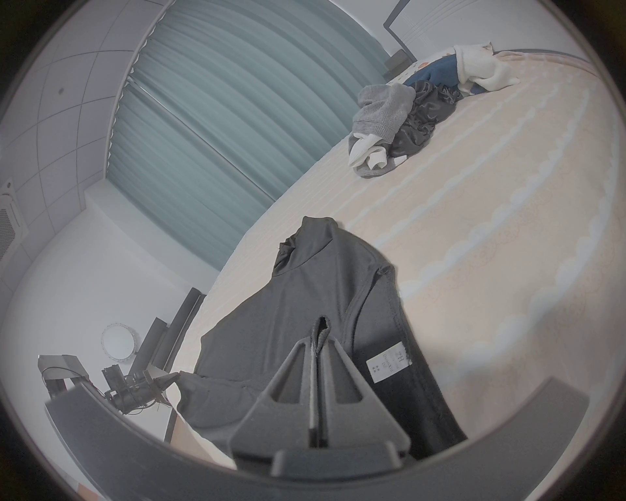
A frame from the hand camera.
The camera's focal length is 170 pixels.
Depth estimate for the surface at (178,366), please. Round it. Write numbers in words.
Fifty-six centimetres
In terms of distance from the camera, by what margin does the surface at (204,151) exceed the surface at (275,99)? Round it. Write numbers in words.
Twenty-eight centimetres
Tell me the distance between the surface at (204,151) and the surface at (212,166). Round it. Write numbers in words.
Nineteen centimetres
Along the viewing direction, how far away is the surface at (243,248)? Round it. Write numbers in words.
One hundred six centimetres
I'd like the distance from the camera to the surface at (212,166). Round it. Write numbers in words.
One hundred fifty-two centimetres
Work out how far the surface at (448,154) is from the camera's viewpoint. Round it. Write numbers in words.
Eighteen centimetres
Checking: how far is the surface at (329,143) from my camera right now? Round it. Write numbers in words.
One hundred thirty-four centimetres
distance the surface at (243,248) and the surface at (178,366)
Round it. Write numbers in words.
Seventy-six centimetres
